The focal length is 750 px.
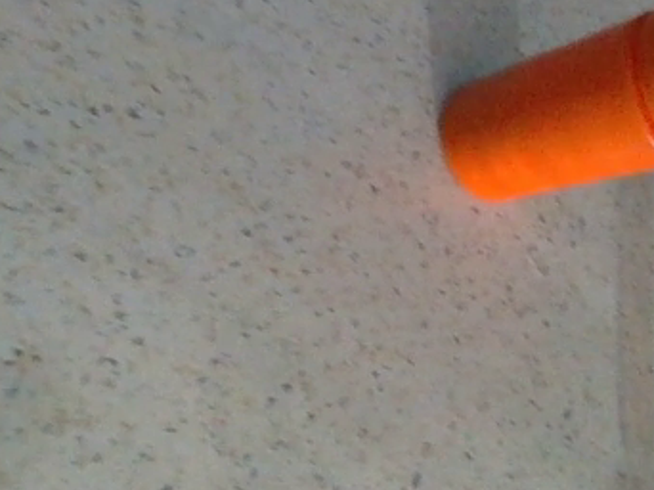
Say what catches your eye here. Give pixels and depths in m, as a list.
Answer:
- bottle [610, 100]: 0.232 m

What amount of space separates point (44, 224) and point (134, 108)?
4.6 centimetres

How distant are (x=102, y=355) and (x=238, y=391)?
4.6cm

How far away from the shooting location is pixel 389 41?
28.9 centimetres

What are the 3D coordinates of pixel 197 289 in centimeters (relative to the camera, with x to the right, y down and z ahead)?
(-4.1, 1.4, 23.7)

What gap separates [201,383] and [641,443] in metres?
0.221

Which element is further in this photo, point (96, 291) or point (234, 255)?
point (234, 255)

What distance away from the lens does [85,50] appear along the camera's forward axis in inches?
8.77

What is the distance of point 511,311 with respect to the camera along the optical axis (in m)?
0.312

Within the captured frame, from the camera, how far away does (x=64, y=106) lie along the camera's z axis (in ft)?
0.715

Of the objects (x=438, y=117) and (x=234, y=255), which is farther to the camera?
(x=438, y=117)

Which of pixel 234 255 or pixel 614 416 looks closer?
pixel 234 255

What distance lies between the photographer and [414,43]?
0.974ft

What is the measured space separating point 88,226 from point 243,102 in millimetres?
68

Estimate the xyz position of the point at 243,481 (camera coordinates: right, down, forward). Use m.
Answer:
(-0.026, 0.073, 0.240)

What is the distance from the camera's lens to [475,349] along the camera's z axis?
0.981ft

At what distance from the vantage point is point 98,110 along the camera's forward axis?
0.224 meters

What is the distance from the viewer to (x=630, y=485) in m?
0.343
